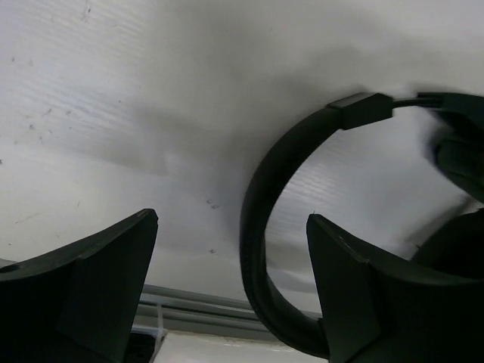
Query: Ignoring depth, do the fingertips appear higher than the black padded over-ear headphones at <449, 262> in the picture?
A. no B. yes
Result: B.
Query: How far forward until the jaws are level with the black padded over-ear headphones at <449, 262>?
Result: 1.0 cm
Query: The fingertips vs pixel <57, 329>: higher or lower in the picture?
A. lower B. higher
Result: B.
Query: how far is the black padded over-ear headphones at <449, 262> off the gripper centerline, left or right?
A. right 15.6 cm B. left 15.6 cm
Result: A.
